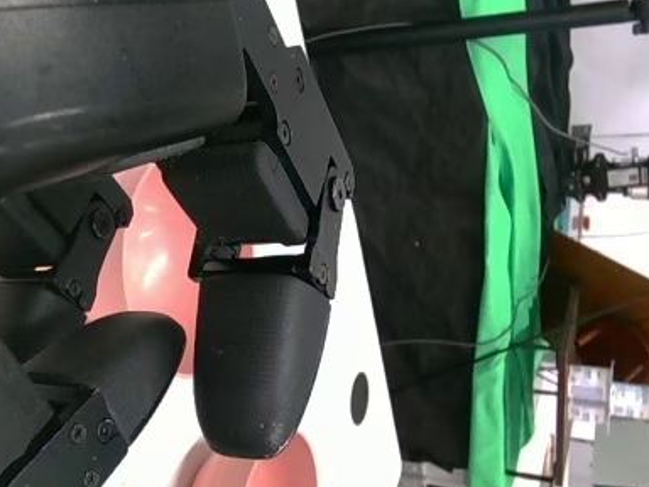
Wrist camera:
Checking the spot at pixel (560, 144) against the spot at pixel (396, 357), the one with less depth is the spot at pixel (396, 357).
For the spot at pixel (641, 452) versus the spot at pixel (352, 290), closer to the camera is the spot at pixel (352, 290).
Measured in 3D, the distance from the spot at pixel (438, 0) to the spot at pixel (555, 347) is 0.580 meters.
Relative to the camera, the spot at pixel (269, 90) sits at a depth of 0.121 meters.
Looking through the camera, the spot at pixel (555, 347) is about 1.100 meters away.
